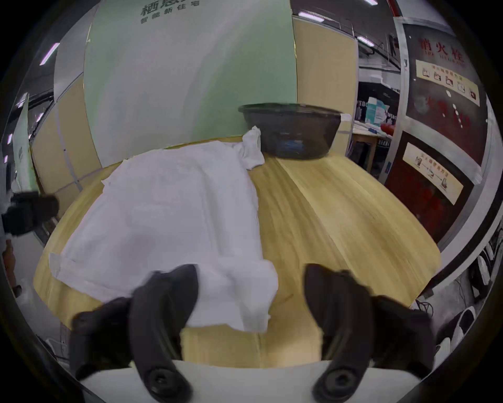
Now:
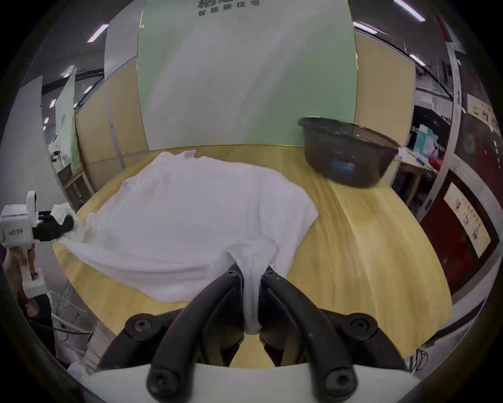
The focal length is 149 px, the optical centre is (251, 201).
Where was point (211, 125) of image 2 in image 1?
[157, 130]
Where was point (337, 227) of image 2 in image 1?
[290, 198]
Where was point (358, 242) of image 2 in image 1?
[315, 208]
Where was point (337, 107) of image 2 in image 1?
[279, 90]
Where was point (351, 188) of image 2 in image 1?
[301, 162]
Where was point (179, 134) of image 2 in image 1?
[128, 144]
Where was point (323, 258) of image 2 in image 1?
[280, 228]
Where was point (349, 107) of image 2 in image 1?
[291, 89]
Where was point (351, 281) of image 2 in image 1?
[316, 246]
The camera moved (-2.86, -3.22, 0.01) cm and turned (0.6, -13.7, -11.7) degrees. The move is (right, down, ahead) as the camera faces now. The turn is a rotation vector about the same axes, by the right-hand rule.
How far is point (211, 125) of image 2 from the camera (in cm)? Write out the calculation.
Same point in image 1: (157, 130)
Lens distortion: too large to triangulate
Depth ≈ 64.4 cm
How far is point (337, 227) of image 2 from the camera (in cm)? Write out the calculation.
Same point in image 1: (290, 198)
Lens distortion: too large to triangulate
Depth ≈ 26.0 cm
